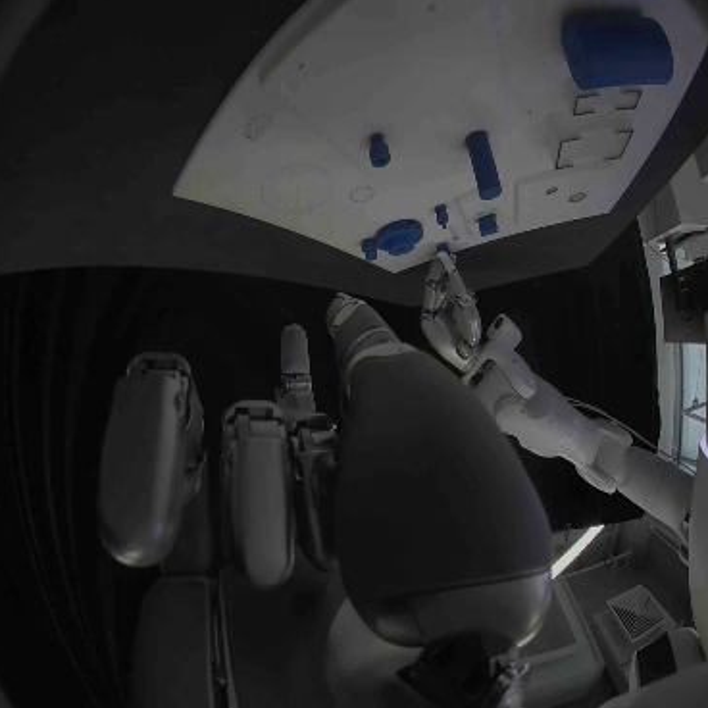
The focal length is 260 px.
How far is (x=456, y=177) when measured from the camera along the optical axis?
217mm

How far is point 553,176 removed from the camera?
20.0 cm

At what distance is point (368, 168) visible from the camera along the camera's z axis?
0.595 feet

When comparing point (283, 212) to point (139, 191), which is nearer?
point (139, 191)

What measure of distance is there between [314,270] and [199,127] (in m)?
0.278

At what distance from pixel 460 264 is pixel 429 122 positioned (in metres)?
0.392

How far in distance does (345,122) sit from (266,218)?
0.128m

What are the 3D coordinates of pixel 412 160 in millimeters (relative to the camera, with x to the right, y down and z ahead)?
(44, -119, 177)

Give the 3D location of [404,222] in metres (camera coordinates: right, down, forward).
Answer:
(0.060, -0.126, 0.292)

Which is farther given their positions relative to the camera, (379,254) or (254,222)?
(379,254)

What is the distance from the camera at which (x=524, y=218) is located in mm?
297

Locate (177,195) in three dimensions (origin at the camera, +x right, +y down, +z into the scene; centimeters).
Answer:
(-13.5, -10.2, 16.1)

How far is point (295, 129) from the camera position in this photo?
144mm

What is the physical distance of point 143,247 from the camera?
0.667 feet

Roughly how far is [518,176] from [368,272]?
286mm

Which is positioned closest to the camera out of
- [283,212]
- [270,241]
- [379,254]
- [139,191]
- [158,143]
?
[158,143]

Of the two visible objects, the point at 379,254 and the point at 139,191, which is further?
the point at 379,254

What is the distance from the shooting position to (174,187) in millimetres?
156

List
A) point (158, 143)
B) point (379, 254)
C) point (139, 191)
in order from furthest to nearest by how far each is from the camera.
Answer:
point (379, 254)
point (139, 191)
point (158, 143)

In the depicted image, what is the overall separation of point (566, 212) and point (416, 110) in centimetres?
29.6

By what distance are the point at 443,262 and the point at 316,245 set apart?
0.649 ft

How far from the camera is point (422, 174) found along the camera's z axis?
19.5 centimetres

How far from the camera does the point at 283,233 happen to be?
0.278 metres
